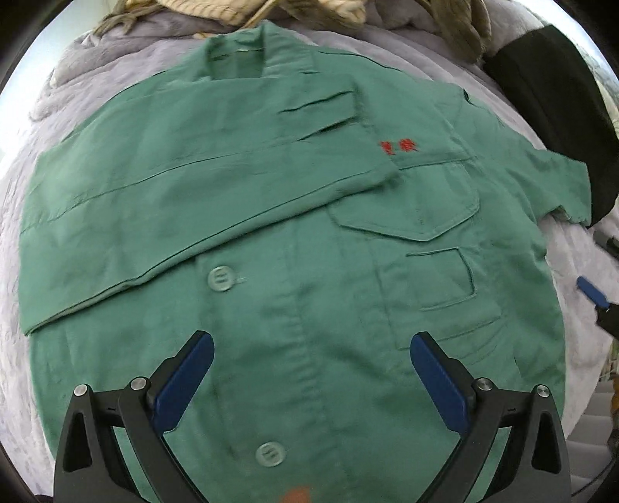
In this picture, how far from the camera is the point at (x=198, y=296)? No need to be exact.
about 14 cm
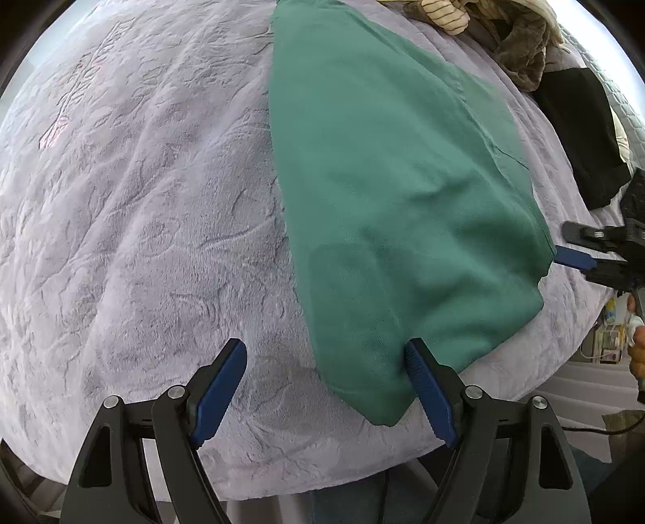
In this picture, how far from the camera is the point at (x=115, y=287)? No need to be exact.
about 12 cm
